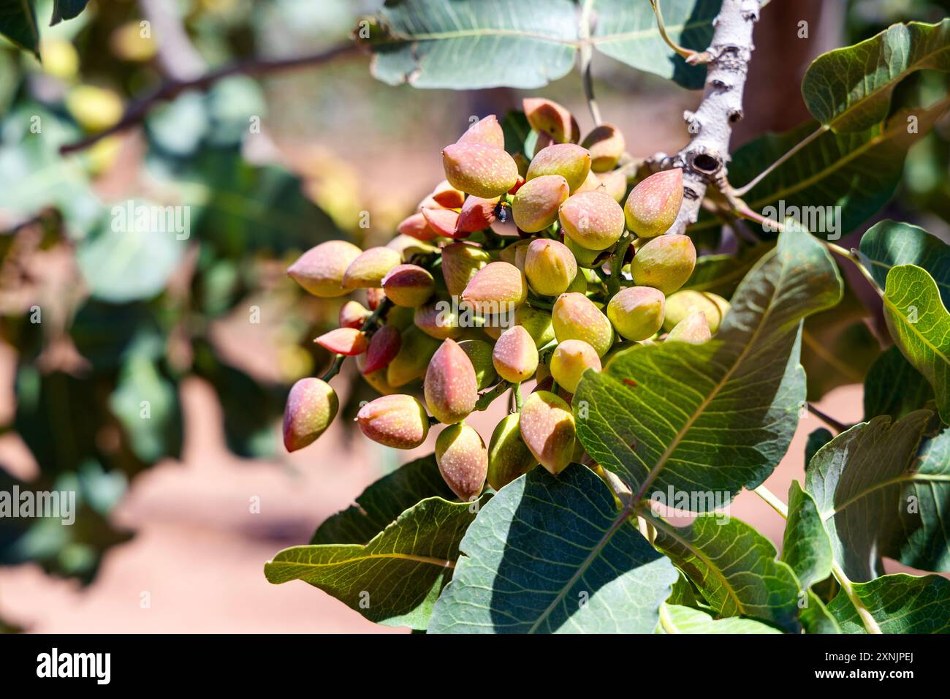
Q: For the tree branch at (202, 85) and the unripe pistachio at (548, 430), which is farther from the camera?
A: tree branch
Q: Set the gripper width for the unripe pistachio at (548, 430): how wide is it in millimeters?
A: 13
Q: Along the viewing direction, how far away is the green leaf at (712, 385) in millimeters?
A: 290
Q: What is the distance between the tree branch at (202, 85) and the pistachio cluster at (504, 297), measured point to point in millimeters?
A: 352
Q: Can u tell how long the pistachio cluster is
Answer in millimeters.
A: 126
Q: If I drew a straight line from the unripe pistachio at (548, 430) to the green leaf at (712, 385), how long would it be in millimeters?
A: 41
